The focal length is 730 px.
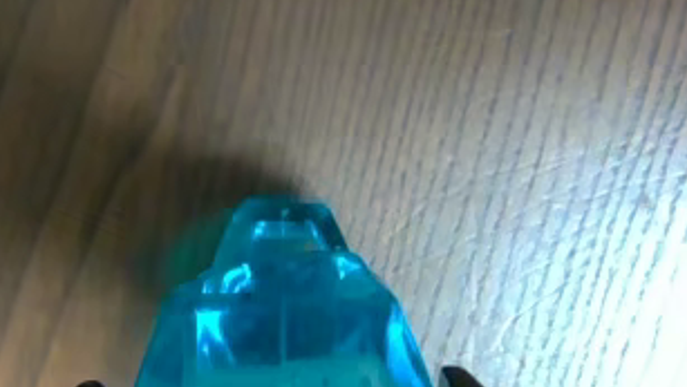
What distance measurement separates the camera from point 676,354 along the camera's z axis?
0.682 ft

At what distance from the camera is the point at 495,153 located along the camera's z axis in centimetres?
20.3

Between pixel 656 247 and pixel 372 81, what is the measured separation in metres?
0.088

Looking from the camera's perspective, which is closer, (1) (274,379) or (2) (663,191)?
(1) (274,379)

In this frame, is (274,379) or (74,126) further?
(74,126)

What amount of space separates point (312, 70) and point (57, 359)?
4.37 inches

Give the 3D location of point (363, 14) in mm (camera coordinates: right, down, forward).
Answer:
(5, -49, 199)

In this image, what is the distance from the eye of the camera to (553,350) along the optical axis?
207mm

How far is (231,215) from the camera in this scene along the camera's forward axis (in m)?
0.202

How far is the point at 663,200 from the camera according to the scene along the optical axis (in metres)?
0.205

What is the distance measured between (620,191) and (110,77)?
14.3 cm

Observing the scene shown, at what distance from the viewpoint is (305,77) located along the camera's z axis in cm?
20.0

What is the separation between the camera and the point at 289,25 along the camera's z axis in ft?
0.653

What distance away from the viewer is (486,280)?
0.205 meters

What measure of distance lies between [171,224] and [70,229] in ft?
0.097

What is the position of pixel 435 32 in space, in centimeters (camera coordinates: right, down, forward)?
(2.4, -4.4, 20.0)

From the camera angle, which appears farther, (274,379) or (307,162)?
(307,162)

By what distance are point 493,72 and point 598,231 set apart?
52 millimetres

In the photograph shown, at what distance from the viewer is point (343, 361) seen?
8.6cm

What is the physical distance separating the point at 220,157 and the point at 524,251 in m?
0.087

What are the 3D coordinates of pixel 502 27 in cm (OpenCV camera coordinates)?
(4.2, -4.5, 20.1)
